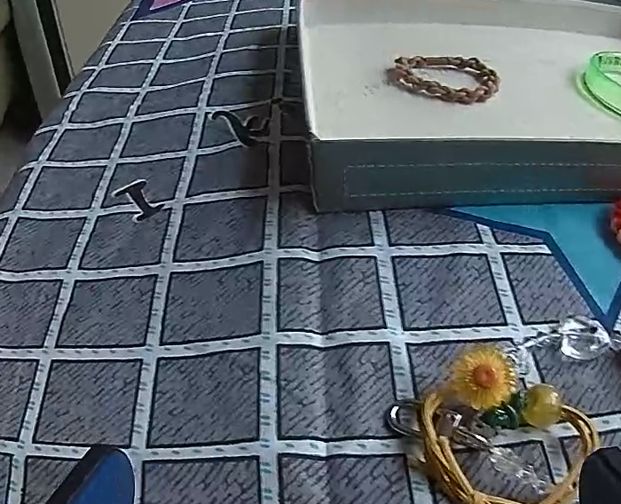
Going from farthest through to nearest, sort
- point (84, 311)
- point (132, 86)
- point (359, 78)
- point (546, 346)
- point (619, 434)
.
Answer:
1. point (132, 86)
2. point (359, 78)
3. point (84, 311)
4. point (546, 346)
5. point (619, 434)

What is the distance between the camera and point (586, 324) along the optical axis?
17.4 centimetres

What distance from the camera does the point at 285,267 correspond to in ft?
0.666

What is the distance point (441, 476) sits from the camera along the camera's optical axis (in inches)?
5.47

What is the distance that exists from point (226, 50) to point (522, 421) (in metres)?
0.298

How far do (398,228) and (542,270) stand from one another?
0.194 ft

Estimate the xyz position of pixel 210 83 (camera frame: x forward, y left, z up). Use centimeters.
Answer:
(31.4, 6.0, 10.1)

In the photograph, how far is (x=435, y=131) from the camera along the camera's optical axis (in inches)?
10.19

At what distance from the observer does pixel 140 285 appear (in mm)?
206

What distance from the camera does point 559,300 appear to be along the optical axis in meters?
0.187

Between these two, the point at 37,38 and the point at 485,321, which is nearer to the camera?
the point at 485,321

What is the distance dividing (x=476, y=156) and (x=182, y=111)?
169 millimetres

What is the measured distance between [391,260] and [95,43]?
3.489 feet

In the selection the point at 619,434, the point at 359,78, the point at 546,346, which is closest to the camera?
the point at 619,434

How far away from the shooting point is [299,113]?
27.8 cm

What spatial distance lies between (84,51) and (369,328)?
1.096 meters

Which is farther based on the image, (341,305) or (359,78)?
(359,78)

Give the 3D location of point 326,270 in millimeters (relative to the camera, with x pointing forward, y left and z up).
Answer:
(202, -6, -7)

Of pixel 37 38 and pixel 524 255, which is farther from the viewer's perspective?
pixel 37 38

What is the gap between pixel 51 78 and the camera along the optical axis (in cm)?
108.0

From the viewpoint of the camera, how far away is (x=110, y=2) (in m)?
0.971

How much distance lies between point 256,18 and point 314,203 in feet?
0.782

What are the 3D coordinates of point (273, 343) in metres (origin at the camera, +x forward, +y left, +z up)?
(0.179, 0.012, -0.030)
